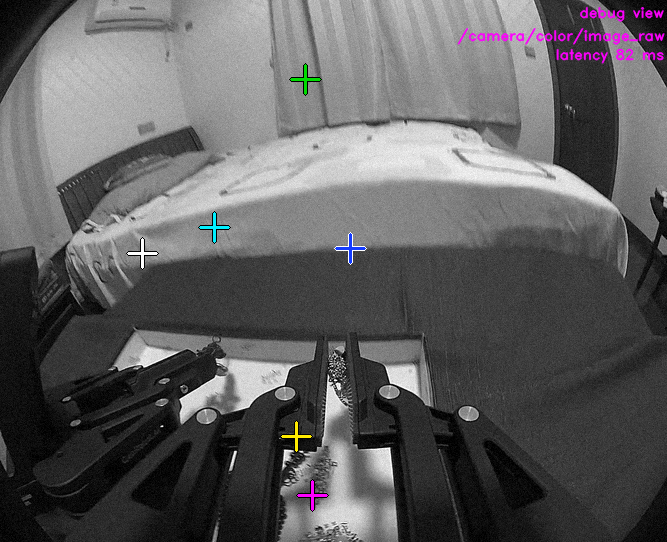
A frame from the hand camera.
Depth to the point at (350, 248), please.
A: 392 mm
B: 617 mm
A

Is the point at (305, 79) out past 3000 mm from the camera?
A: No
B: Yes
A

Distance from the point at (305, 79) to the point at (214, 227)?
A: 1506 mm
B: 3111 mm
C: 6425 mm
A

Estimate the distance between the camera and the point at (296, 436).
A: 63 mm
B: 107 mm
A

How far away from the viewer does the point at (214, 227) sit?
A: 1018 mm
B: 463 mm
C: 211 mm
B

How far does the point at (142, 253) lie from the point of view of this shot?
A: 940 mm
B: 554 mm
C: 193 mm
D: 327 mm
B

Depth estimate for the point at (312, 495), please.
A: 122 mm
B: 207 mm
A

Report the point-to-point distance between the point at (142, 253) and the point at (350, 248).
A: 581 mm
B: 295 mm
A

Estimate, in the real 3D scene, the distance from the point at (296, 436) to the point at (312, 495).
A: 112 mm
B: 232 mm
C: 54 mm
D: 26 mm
A

